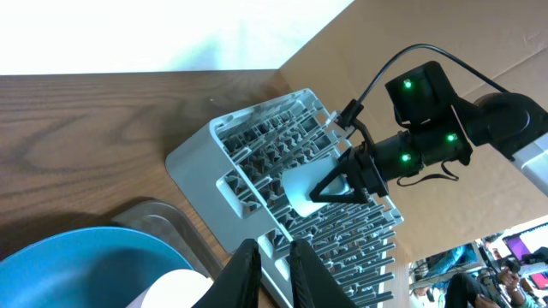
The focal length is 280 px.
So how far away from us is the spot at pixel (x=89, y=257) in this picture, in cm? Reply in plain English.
25.3 centimetres.
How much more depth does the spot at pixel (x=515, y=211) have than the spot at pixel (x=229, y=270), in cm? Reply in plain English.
72.4 centimetres more distance.
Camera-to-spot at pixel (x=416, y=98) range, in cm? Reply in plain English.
34.4 centimetres or so.
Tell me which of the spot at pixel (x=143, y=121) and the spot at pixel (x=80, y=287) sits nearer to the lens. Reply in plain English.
The spot at pixel (x=80, y=287) is nearer.
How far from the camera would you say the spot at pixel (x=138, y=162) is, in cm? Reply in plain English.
Depth: 37.5 centimetres.
